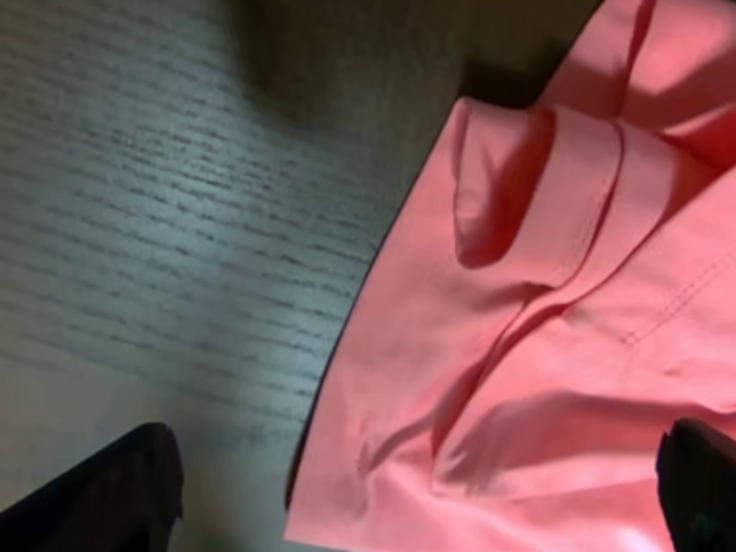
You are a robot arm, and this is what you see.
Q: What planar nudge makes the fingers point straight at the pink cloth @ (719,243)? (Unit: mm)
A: 72 right / 4 up
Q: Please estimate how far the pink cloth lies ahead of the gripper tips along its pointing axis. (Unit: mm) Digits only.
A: 63
